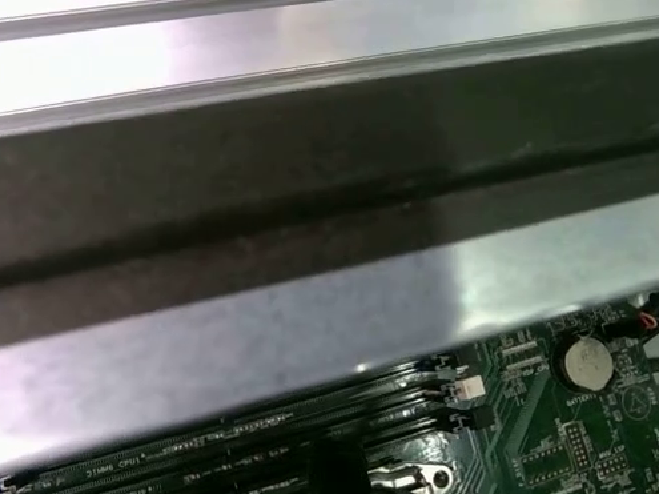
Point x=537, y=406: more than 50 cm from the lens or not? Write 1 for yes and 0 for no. 0
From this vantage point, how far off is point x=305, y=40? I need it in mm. around 228 mm
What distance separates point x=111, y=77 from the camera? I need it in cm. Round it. around 21 cm
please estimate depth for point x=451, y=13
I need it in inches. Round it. around 10 in
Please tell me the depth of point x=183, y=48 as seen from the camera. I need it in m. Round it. around 0.22 m
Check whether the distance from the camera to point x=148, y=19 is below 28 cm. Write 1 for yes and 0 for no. 1
